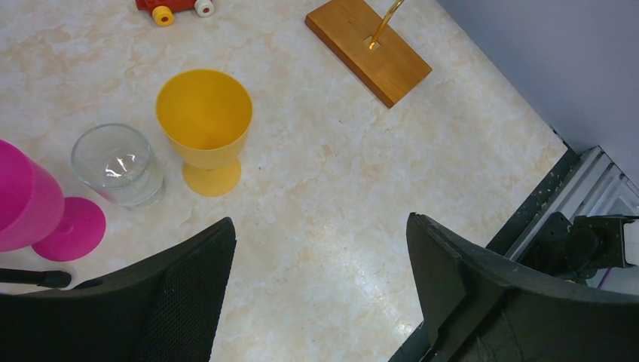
Suppose an object were set at the exact midpoint of the yellow goblet at (204, 121) and the pink goblet at (30, 211). Would it show up left of the yellow goblet at (204, 121) in the image? Yes
If the pink goblet at (30, 211) and the yellow goblet at (204, 121) traded places, would the yellow goblet at (204, 121) then be on the left or right of the pink goblet at (30, 211) in the photo? Left
Applying a synthetic depth-of-field filter focused right near the lens, which would lose more detail, the yellow goblet at (204, 121) or the pink goblet at (30, 211)? The yellow goblet
By the rule that equal-sized things look smaller with distance, which of two equal-sized objects at these positions would seem largest, the yellow goblet at (204, 121) or the pink goblet at (30, 211)? The pink goblet
